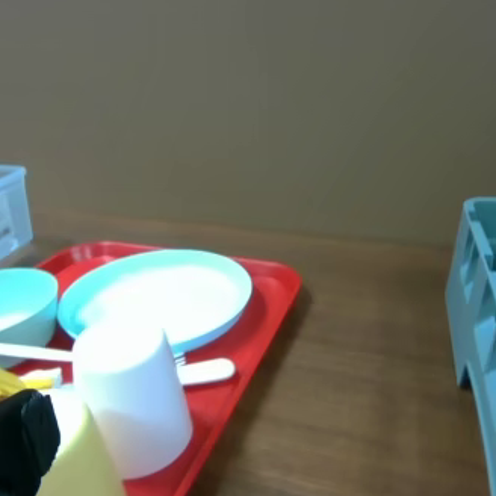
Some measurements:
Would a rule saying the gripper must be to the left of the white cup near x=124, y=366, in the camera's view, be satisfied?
no
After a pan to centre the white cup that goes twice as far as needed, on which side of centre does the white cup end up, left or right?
right
